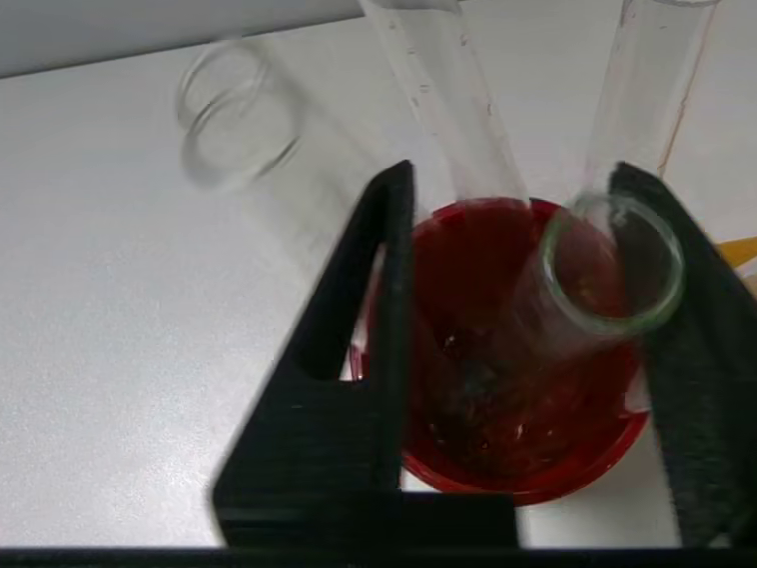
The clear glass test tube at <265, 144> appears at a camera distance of 31.5 cm.
